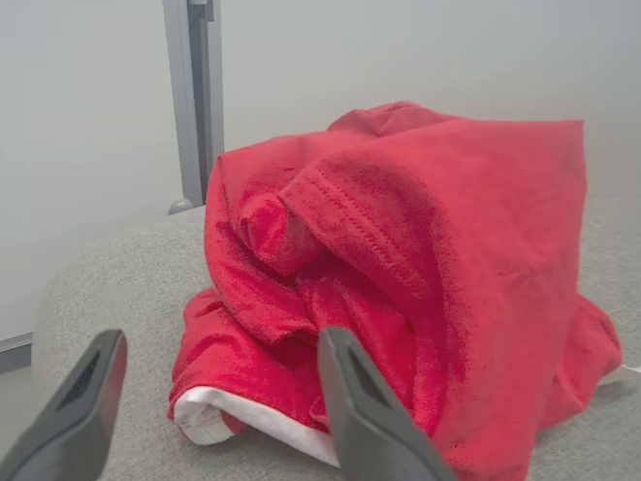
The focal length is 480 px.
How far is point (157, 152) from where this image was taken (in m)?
0.65

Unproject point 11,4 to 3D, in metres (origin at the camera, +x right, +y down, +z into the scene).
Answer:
(-0.330, -0.258, 0.484)

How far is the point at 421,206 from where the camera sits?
0.16m

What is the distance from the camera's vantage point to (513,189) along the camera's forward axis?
17.1 cm

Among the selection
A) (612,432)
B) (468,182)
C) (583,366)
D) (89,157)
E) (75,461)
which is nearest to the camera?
(75,461)

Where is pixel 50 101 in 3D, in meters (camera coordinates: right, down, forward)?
(-0.323, -0.172, 0.546)

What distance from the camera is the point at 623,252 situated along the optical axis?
33.9cm

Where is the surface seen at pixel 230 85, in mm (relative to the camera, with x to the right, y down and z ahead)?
(-126, -213, 676)

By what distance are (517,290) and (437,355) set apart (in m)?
0.03

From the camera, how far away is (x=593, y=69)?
3.507 feet

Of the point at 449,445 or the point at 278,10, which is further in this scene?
the point at 278,10

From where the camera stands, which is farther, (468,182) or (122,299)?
(122,299)

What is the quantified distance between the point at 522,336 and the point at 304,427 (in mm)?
83

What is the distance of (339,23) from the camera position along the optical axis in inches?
28.75

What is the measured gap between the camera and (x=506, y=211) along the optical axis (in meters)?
0.17

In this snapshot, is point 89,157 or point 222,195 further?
point 89,157

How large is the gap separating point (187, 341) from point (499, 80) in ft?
2.92

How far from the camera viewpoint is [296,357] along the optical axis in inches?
7.66

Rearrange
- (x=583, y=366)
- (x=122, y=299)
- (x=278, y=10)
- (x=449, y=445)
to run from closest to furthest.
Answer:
(x=449, y=445), (x=583, y=366), (x=122, y=299), (x=278, y=10)

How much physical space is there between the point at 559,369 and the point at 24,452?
0.17 meters

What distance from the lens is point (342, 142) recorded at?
0.680 feet

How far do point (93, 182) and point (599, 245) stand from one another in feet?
1.83
